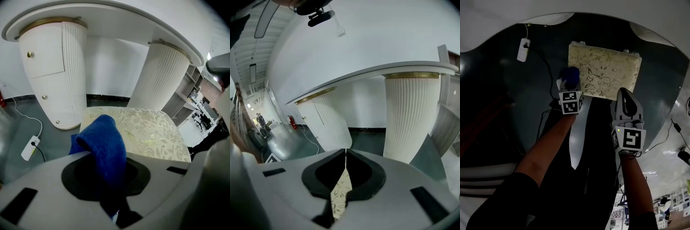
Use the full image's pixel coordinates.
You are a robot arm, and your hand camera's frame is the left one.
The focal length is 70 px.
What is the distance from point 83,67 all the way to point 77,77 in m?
0.08

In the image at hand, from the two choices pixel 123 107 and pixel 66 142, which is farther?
pixel 66 142

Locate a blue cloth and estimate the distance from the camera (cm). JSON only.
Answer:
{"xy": [105, 146], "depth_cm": 8.0}

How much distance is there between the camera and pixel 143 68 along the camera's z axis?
40.6cm

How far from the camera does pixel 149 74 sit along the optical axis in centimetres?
37.0

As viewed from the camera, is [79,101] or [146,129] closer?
[146,129]

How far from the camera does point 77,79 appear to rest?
0.32 metres

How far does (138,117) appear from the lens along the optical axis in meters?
0.19

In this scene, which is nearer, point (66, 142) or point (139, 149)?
point (139, 149)

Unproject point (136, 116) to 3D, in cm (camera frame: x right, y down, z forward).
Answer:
(6.0, 0.3, 19.3)

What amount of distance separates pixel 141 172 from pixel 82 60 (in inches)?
18.70

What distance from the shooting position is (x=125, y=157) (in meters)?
0.08

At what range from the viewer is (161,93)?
0.40 meters

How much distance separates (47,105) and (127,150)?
0.46 meters

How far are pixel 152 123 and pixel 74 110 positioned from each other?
461 millimetres

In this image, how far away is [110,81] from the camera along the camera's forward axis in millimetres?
748

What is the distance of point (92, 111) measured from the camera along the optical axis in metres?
0.16

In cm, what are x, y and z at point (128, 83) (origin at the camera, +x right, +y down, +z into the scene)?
(17.9, -39.0, 81.4)
